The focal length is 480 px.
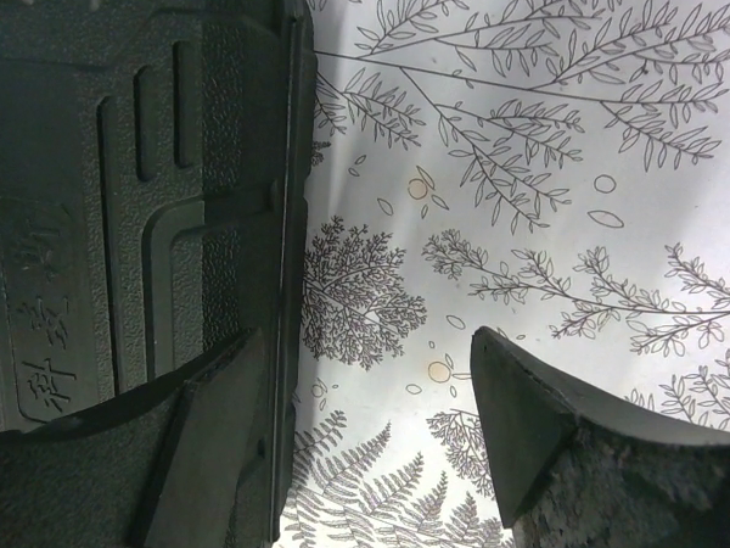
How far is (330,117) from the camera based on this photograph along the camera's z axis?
0.590 feet

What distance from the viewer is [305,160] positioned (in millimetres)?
180

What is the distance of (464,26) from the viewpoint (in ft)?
0.513

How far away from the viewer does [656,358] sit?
6.26 inches

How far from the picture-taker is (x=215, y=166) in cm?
13.0

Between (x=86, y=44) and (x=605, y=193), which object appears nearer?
(x=86, y=44)

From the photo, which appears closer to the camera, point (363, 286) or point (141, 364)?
point (141, 364)

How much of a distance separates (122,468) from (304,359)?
14.5cm

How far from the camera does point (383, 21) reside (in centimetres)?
16.5

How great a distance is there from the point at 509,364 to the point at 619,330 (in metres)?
0.075

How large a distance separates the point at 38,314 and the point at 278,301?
7.9 centimetres

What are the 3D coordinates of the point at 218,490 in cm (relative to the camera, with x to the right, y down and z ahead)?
(-3.3, 4.9, 10.7)

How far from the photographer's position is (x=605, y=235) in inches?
6.14

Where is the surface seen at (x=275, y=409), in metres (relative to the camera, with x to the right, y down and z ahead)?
(-0.035, 0.054, 0.188)

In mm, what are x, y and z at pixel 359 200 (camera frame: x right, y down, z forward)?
(-2, -28, 184)

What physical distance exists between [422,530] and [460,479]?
3.5cm

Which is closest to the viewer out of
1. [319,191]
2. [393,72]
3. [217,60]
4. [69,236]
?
[217,60]

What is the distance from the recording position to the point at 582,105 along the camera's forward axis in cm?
15.0

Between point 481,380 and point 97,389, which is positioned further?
point 97,389

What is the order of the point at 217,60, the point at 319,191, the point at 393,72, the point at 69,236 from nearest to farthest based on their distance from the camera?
the point at 217,60 → the point at 69,236 → the point at 393,72 → the point at 319,191

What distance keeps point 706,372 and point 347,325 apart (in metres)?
0.128

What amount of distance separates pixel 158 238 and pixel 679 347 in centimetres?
16.8

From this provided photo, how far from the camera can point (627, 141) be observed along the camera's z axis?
14.7cm
